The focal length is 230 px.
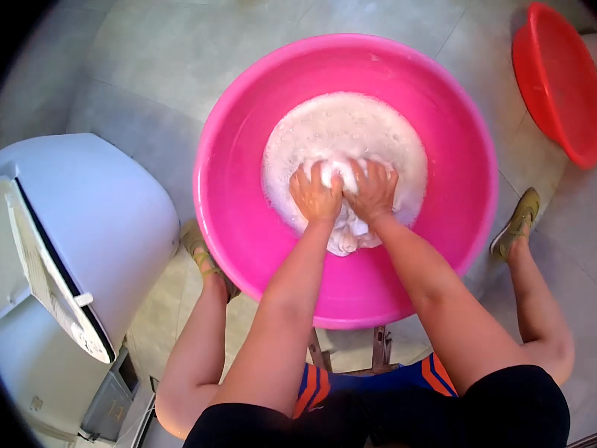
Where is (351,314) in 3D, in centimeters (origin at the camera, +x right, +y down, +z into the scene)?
(9.7, 17.0, 39.6)

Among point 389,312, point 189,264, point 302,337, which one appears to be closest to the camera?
point 302,337

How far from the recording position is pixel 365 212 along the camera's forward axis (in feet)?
1.45

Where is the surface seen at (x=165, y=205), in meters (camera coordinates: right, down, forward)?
(-0.350, -0.051, 0.526)

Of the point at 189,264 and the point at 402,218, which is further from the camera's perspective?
the point at 189,264

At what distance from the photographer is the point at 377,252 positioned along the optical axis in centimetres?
51.3

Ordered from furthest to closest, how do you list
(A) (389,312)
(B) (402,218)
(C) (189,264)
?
1. (C) (189,264)
2. (B) (402,218)
3. (A) (389,312)

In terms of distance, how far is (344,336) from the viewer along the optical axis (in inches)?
28.48

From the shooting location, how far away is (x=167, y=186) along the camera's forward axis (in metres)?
0.53

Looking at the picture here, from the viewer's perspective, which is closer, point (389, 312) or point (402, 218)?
point (389, 312)

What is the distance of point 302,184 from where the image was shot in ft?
1.45

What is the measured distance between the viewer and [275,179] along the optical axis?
0.48 m

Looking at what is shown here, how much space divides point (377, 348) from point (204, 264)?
504 mm

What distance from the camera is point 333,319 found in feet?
1.29

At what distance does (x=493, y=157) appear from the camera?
0.23 m

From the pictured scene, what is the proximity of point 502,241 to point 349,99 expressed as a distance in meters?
0.56

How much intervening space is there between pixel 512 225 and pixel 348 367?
75.2cm

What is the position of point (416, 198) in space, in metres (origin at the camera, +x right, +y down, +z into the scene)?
(0.257, -0.058, 0.452)

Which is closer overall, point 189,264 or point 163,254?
point 163,254

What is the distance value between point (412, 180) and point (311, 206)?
0.23 metres

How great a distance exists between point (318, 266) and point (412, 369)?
0.31 metres

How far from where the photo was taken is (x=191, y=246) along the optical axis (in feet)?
1.84

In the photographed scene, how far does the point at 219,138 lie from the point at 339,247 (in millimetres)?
354
